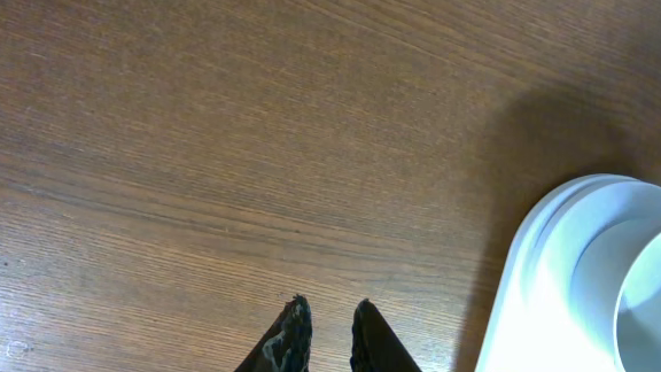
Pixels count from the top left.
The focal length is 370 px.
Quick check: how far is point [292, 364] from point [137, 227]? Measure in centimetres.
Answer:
Approx. 21.3 cm.
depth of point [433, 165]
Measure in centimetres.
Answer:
Approx. 26.9 cm.
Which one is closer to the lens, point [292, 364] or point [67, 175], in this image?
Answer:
Point [292, 364].
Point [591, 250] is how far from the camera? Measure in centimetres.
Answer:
Approx. 23.9 cm.
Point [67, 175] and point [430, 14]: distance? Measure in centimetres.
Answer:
Approx. 26.3 cm.
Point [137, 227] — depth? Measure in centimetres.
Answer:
Approx. 24.1 cm.
